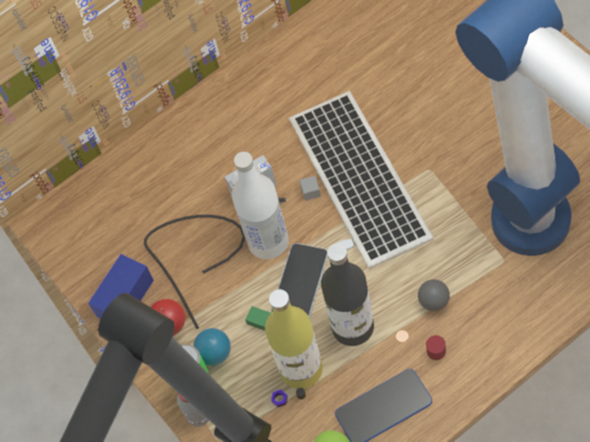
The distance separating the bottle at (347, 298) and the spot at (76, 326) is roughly 3 ft.
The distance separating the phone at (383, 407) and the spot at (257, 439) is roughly 1 ft.
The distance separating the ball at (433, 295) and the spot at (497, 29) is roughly 2 ft.
